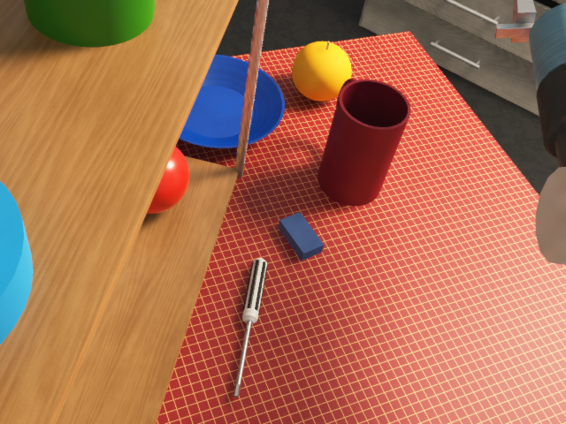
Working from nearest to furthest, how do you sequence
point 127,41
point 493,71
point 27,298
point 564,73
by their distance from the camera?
point 27,298, point 127,41, point 564,73, point 493,71

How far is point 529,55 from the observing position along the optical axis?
172.3 cm

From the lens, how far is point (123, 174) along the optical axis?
308mm

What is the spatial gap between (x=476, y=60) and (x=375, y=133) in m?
1.35

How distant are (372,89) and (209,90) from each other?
208 mm

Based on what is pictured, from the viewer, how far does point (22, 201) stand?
0.29m

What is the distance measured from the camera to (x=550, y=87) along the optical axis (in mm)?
498

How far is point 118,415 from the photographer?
20.63 inches

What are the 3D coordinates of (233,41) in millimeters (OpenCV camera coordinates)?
(-139, -475, 1876)

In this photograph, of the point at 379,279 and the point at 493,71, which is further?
the point at 493,71

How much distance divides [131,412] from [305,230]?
0.24m

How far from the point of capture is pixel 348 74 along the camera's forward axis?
77.1cm

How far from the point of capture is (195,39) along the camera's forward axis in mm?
377

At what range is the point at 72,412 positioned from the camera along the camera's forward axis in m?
0.52

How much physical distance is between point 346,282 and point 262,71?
0.28 meters

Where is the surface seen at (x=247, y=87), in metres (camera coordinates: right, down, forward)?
(-0.033, -0.113, 0.613)

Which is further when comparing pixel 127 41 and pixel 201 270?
pixel 201 270
